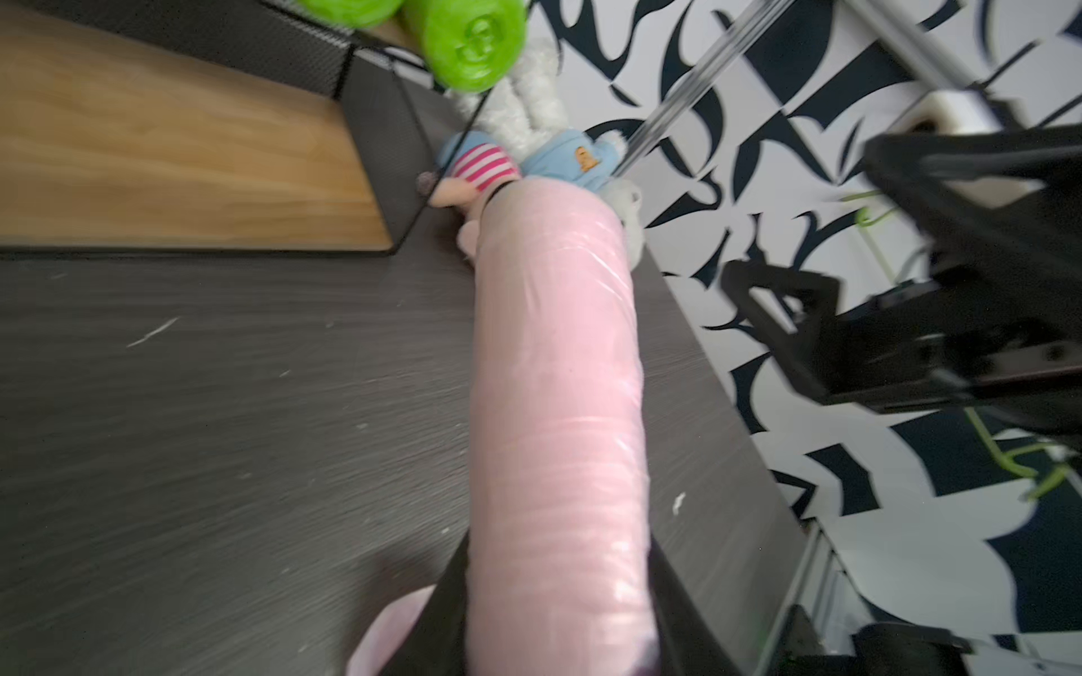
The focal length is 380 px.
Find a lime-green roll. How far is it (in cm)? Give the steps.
Location: (471, 34)
Endpoints: (420, 45), (522, 45)
Apparent size = 522 - 420 = 102 px
Real size ≈ 4.7 cm
Distance = focal length × real size / apparent size = 380 × 4.7 / 102 = 17.5 cm
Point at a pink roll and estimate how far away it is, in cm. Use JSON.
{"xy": [565, 297], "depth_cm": 9.5}
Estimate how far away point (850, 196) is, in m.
0.58
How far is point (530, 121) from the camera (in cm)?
48.7
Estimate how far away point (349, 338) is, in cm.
26.2
